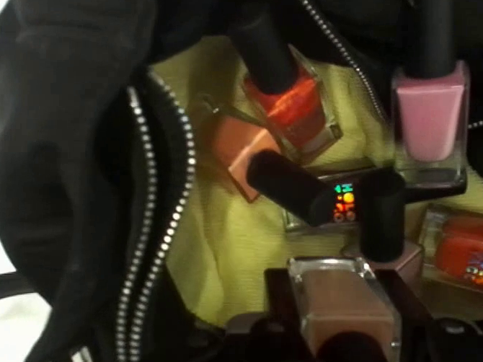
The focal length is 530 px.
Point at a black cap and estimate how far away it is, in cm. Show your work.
Position in the image: (262, 45)
Edges: (243, 60), (283, 38)
Size in the image = √((283 − 243)² + (60 − 38)²) = 46 px
Real size ≈ 1.6 cm
Distance = focal length × real size ÷ size in the image = 530 × 1.6 ÷ 46 = 18.4 cm
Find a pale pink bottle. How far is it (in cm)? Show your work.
Position in the image: (432, 78)
Edges: (393, 78), (468, 78)
Size in the image = 468 − 393 = 75 px
Real size ≈ 2.6 cm
Distance = focal length × real size ÷ size in the image = 530 × 2.6 ÷ 75 = 18.4 cm
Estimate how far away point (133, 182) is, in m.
0.124
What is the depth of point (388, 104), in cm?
21.0
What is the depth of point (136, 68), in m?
0.106
